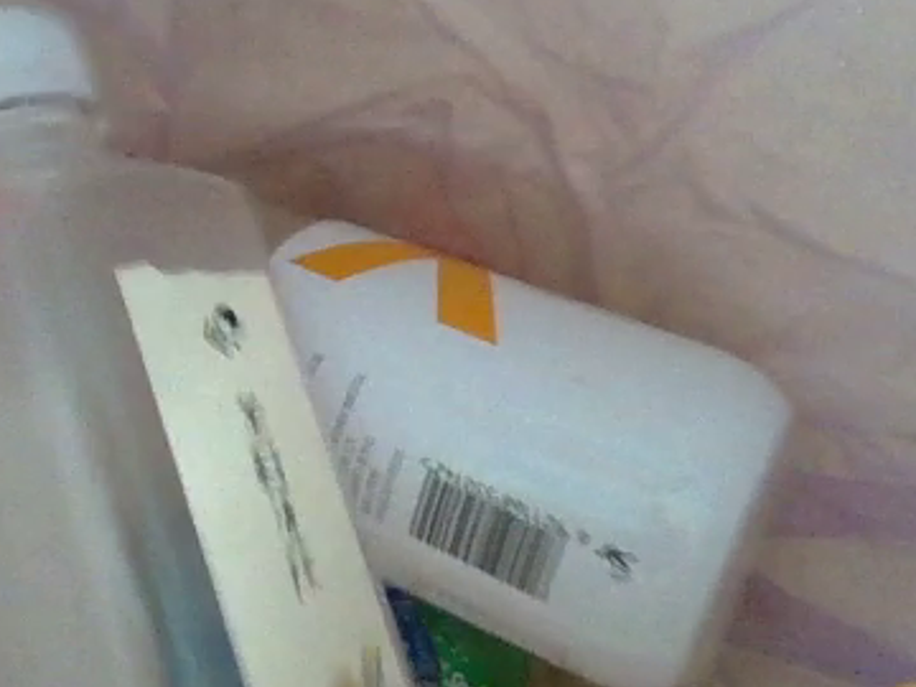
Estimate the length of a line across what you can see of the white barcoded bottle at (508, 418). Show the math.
Physical size ≈ 5.9 cm
Endpoints: (443, 606), (552, 294)
Size in pixels = √((552 − 443)² + (606 − 294)²) = 330 px
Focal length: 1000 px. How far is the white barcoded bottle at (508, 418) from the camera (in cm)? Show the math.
Distance from the camera = focal length × physical size ÷ size in pixels = 1000 × 5.9 ÷ 330 = 17.9 cm
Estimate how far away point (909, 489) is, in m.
0.15
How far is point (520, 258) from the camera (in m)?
0.21
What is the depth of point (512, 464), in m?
0.17
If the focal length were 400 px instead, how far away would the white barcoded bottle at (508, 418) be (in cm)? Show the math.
Distance from the camera = focal length × physical size ÷ size in pixels = 400 × 5.9 ÷ 330 = 7.2 cm
